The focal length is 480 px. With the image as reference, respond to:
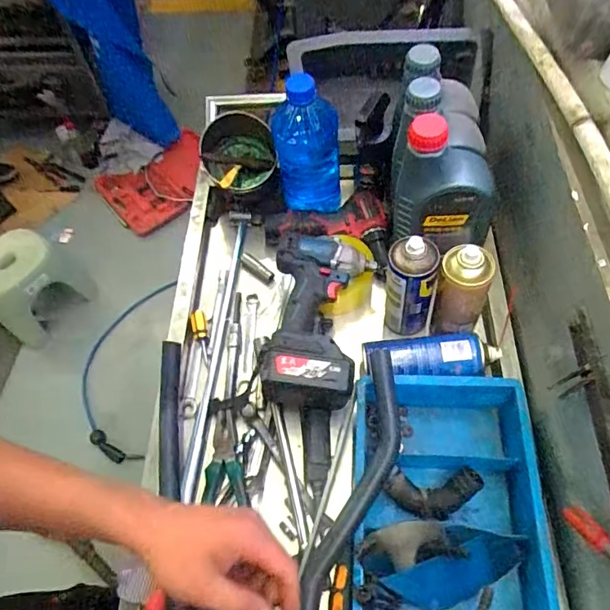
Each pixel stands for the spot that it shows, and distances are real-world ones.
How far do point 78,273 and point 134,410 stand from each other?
0.536 meters

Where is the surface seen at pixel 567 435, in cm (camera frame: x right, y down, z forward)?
(33.0, 16.4, 58.7)

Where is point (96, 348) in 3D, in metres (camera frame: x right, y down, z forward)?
(-0.759, 0.160, 1.748)

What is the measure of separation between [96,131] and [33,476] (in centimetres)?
188.9

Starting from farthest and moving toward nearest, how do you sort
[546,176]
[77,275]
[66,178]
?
[66,178], [77,275], [546,176]

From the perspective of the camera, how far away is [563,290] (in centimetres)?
64.2

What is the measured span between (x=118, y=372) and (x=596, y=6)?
1.690 meters

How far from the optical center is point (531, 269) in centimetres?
68.9

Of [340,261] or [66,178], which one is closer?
[340,261]

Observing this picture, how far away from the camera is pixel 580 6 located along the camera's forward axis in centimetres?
52.7

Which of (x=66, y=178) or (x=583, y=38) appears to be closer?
(x=583, y=38)

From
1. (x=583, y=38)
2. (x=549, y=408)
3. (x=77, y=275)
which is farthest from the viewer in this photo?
(x=77, y=275)

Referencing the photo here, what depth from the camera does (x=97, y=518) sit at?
0.386 m

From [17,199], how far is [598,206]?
2.095 meters

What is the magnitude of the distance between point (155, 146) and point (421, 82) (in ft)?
5.465

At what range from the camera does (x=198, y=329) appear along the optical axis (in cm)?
71.4

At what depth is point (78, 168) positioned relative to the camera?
2.057 metres

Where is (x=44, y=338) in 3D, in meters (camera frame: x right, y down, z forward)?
(-0.937, 0.121, 1.735)

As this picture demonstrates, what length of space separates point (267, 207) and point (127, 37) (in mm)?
1297

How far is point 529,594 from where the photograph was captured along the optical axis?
0.503 m

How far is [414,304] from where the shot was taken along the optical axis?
65.7 centimetres

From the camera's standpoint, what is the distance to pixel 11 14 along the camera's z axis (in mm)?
1784
